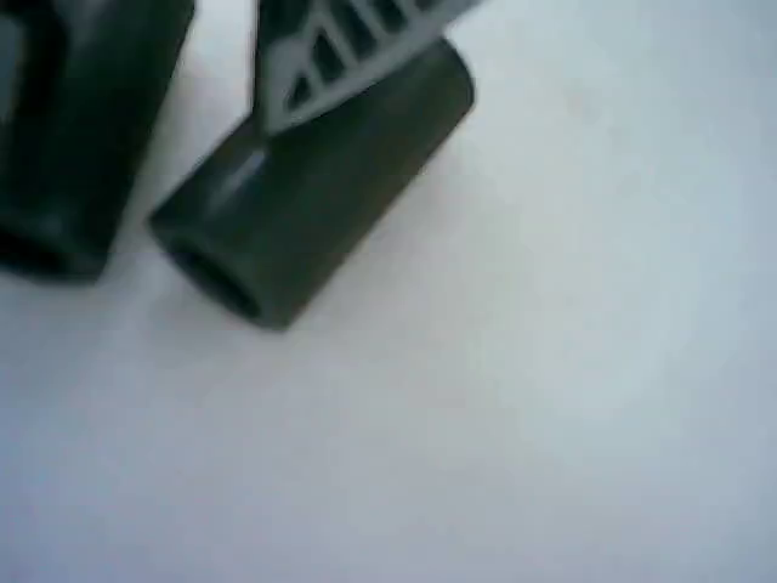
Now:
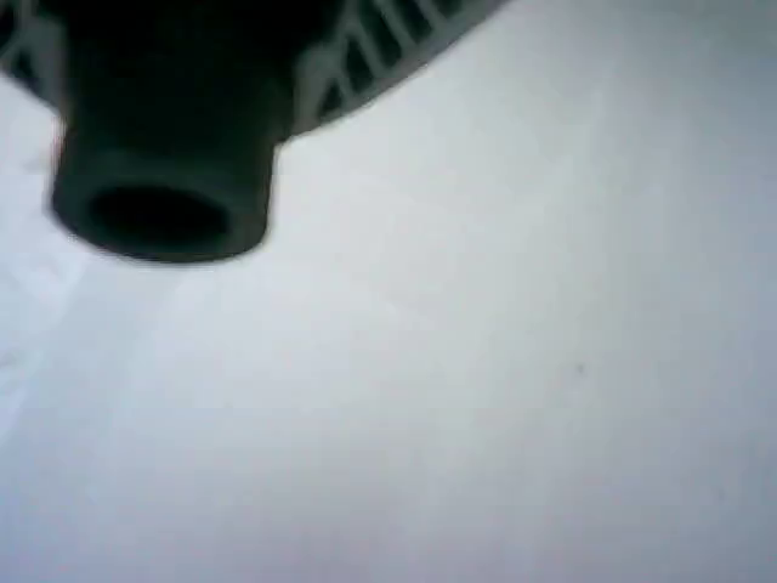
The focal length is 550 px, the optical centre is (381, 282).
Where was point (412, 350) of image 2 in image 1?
out of view
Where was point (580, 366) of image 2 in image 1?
out of view
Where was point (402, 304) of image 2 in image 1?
out of view
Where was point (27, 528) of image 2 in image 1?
out of view
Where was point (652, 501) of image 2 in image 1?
out of view
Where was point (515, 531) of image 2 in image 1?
out of view
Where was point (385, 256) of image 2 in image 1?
out of view
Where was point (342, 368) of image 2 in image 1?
out of view
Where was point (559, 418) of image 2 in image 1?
out of view
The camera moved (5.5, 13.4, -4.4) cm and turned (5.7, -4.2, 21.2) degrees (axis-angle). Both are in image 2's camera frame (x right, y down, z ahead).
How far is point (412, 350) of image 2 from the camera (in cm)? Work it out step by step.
In image 1: out of view, so can't triangulate
Estimated depth ≈ 23.2 cm
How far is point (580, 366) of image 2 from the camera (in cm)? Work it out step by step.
In image 1: out of view, so can't triangulate
Estimated depth ≈ 23.8 cm
